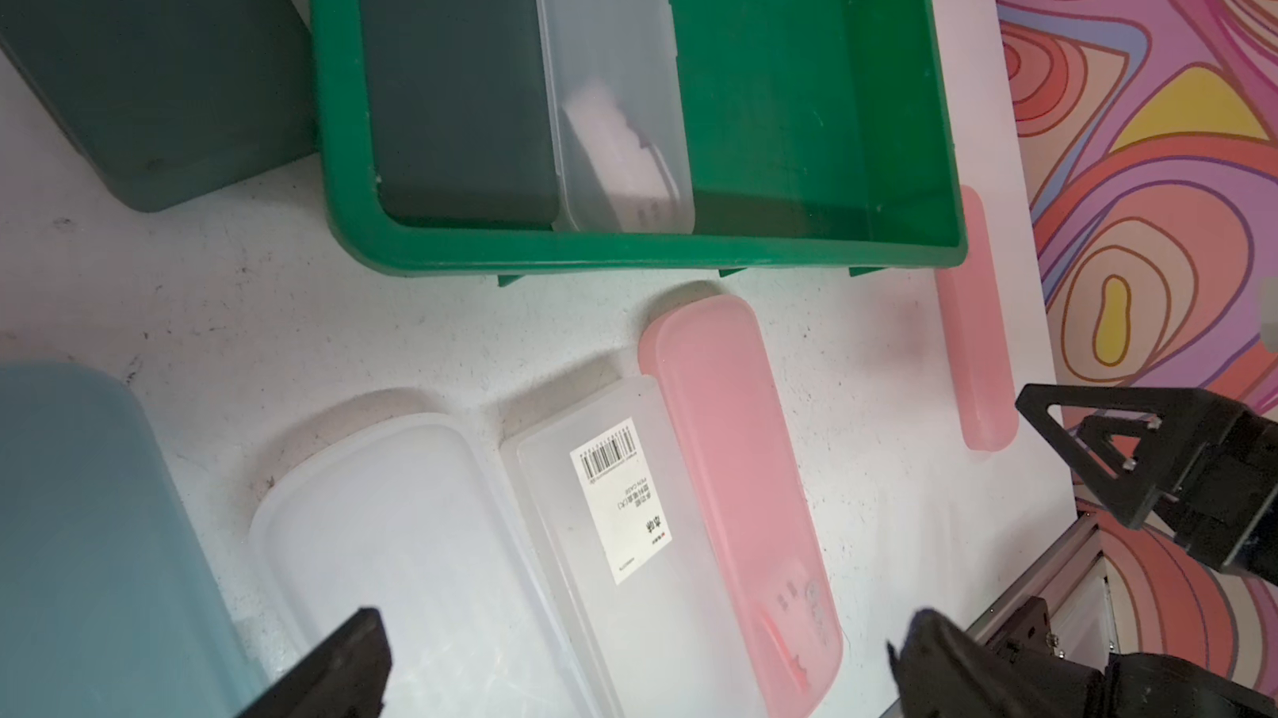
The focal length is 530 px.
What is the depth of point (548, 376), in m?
0.23
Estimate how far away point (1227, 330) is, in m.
0.53
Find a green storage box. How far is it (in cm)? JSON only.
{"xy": [816, 124], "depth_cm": 36.8}
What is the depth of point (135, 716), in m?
0.14
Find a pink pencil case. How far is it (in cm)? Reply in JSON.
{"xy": [700, 345], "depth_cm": 26.9}
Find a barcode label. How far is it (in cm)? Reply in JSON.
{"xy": [610, 464], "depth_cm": 21.9}
